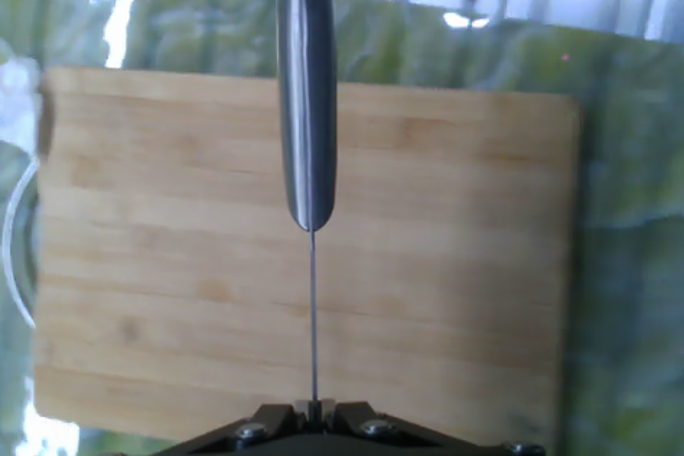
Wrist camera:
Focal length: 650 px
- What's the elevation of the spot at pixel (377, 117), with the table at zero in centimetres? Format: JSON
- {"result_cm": 4.4}
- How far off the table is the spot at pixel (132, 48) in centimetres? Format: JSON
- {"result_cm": 0.0}
